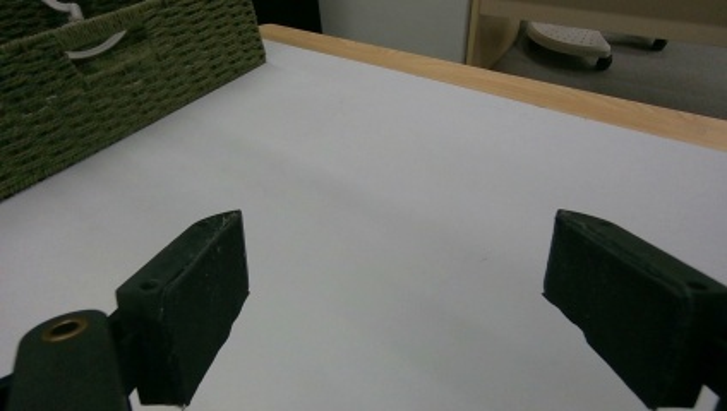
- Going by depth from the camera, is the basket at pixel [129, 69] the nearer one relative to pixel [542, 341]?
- No
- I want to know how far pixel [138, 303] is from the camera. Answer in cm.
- 6.5cm.
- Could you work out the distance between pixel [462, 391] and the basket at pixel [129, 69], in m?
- I get 0.444m.
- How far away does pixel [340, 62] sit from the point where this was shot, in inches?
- Estimated at 20.2in.
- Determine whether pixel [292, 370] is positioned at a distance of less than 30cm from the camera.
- Yes
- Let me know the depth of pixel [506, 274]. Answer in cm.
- Close to 25.6cm.
